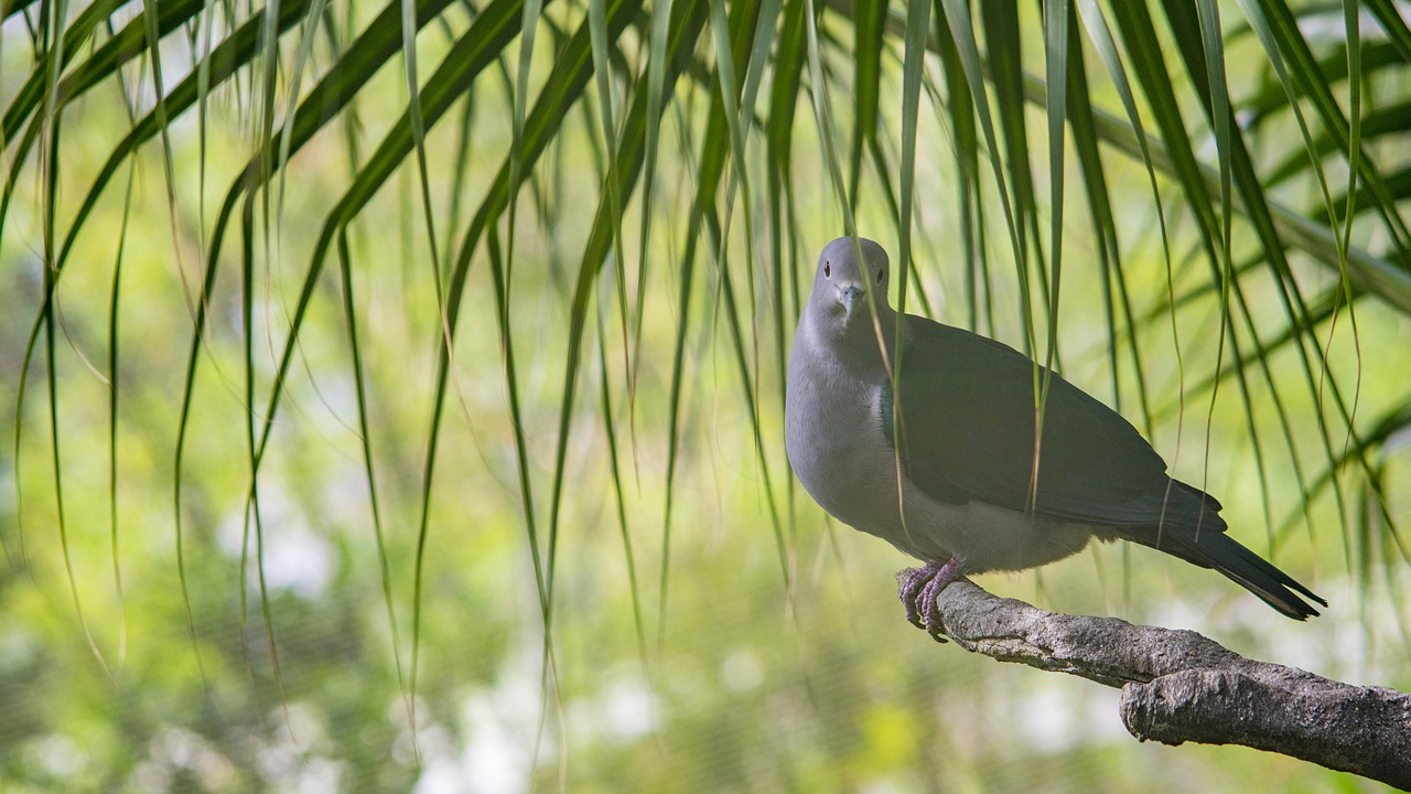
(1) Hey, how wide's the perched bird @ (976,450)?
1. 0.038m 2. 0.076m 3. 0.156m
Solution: 3.
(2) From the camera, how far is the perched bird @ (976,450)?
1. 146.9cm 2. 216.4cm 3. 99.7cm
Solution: 3.
